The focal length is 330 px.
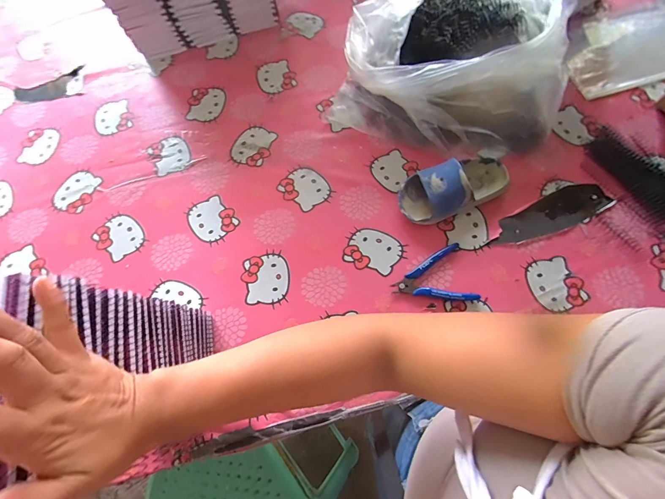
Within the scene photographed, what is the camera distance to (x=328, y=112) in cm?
60.4

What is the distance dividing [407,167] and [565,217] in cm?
25.6

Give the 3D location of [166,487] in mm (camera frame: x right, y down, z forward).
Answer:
(-334, 479, 661)

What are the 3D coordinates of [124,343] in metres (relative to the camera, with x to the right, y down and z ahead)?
(-0.196, 0.088, 0.309)

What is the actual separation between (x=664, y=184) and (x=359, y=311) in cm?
49.7

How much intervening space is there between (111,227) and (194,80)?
1.071 feet

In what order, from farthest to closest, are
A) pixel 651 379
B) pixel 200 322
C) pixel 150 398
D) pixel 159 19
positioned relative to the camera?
1. pixel 159 19
2. pixel 200 322
3. pixel 150 398
4. pixel 651 379

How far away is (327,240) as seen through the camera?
528 mm

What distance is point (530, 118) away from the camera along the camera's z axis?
526 mm

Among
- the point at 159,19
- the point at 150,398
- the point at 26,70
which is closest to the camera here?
the point at 150,398

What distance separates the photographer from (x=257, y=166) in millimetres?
580

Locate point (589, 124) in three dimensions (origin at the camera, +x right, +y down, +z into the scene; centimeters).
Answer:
(43.5, -21.2, 55.7)

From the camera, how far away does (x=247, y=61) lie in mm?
664

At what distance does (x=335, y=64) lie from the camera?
2.117 ft

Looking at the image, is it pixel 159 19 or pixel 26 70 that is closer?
pixel 159 19

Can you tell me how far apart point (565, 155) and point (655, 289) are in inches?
9.17

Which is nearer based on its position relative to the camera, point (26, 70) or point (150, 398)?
point (150, 398)

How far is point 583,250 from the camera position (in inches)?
19.20

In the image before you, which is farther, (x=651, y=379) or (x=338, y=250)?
(x=338, y=250)

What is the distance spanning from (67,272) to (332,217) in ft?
1.434

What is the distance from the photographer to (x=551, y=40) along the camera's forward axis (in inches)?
20.15

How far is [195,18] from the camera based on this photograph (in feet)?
2.092

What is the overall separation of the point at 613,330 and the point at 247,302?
0.433 meters
